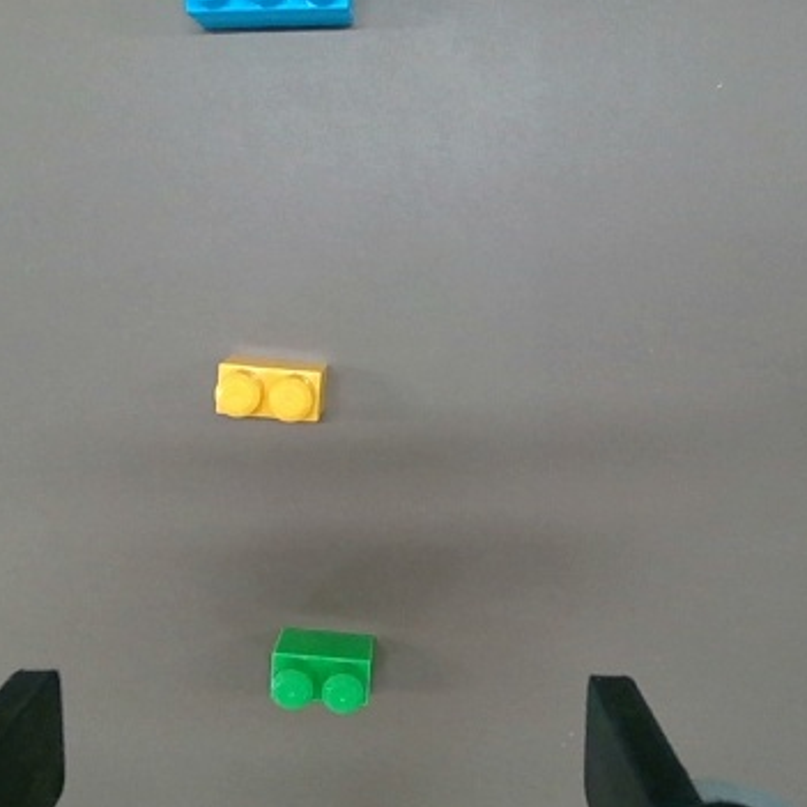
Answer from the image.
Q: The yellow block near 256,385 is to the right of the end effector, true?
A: no
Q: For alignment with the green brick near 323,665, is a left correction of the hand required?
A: yes
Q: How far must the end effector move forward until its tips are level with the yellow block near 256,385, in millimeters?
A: 367
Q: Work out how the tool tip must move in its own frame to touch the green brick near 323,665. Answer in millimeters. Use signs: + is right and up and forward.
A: -29, -165, 384
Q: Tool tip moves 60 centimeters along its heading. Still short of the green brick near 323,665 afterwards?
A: no
